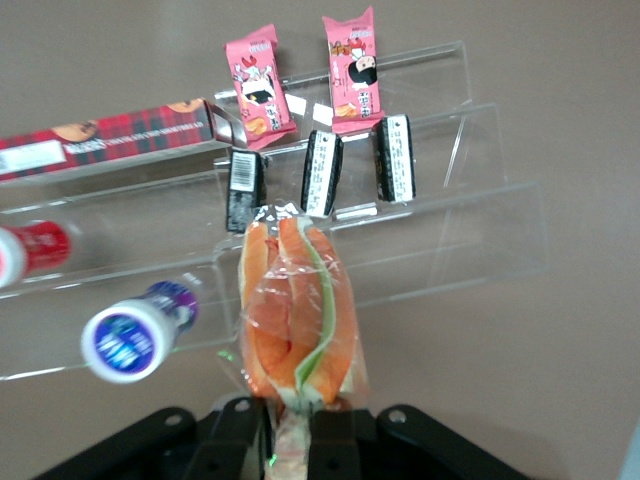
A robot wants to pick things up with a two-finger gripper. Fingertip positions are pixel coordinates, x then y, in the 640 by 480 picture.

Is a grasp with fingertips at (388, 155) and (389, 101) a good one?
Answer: No

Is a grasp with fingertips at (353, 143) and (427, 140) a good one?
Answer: Yes

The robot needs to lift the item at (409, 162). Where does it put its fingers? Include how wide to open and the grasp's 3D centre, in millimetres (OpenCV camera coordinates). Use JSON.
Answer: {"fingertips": [[364, 165], [417, 159]], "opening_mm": 50, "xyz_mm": [63, -74, 362]}

